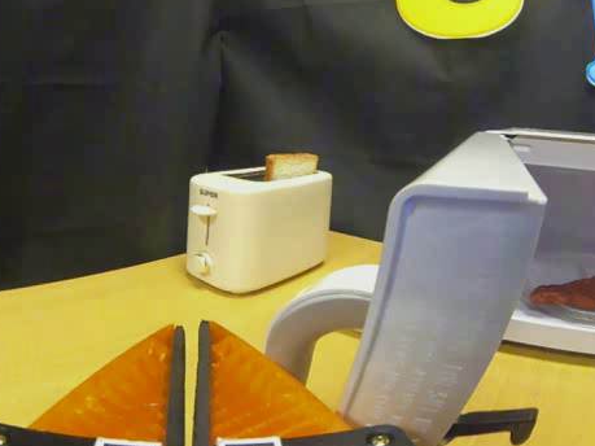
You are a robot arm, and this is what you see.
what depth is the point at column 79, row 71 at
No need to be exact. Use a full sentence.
The camera sees the point at column 79, row 71 at a depth of 77 centimetres.
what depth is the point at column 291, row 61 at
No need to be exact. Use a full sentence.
The camera sees the point at column 291, row 61 at a depth of 91 centimetres.
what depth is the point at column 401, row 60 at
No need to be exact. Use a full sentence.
The camera sees the point at column 401, row 60 at a depth of 78 centimetres.
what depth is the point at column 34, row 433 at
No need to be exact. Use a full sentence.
The camera sees the point at column 34, row 433 at a depth of 7 centimetres.
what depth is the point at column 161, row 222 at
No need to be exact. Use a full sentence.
The camera sees the point at column 161, row 222 at a depth of 100 centimetres.
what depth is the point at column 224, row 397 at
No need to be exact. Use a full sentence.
The camera sees the point at column 224, row 397 at a depth of 10 centimetres.
